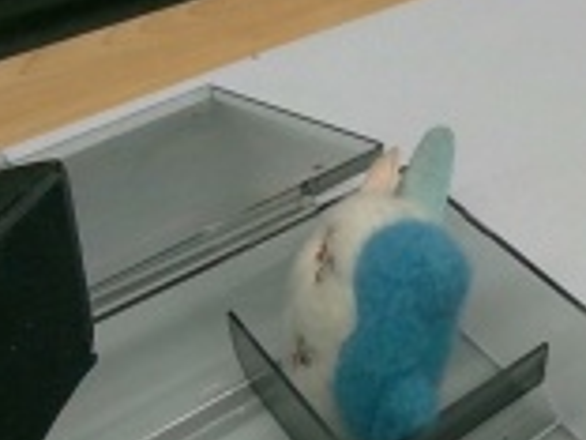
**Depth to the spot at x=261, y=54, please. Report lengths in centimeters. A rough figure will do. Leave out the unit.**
37

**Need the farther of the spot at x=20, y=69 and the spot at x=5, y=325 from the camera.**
spot at x=20, y=69

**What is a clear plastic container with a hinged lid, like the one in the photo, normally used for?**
It is normally used for storing or displaying items while keeping them visible.

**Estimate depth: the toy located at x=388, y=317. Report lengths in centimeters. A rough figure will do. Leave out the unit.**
19

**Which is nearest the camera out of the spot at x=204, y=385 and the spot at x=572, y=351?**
spot at x=572, y=351

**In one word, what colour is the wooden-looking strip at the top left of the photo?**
Tan

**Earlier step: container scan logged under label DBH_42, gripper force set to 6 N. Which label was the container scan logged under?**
DBH_42

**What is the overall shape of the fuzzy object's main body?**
A rounded, elongated oval

